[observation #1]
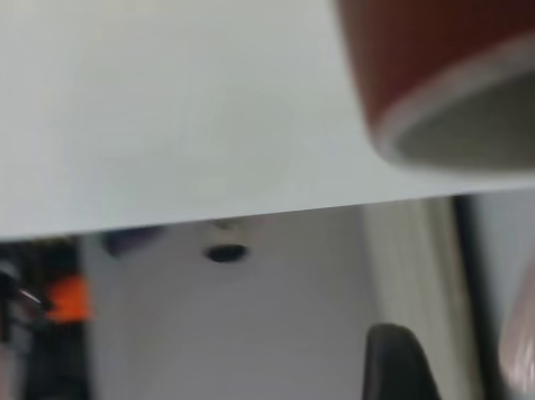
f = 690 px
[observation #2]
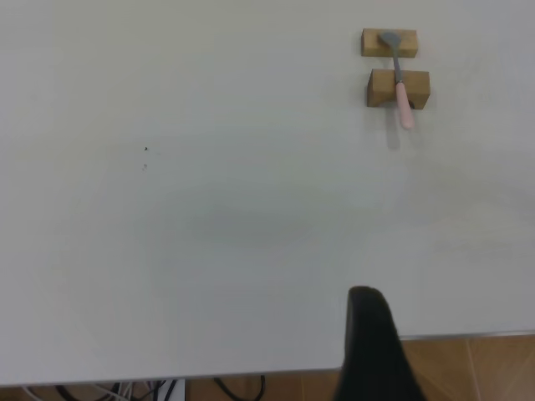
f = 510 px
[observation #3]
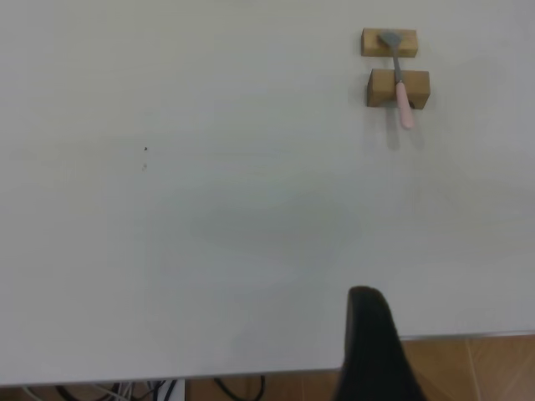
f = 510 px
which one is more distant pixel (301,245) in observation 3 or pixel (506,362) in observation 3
pixel (506,362) in observation 3
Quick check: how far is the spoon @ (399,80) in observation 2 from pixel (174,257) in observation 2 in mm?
296 millimetres
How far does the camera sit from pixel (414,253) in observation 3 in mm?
491 millimetres
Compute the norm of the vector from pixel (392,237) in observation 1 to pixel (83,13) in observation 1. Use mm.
861 millimetres
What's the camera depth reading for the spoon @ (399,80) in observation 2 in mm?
542 millimetres
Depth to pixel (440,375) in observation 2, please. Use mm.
1431 millimetres
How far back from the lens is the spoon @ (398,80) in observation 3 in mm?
542 millimetres
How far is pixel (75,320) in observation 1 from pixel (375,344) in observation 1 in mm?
1292 millimetres
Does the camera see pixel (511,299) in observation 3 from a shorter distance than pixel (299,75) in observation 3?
yes
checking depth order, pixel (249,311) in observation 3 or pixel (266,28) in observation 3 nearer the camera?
pixel (249,311) in observation 3
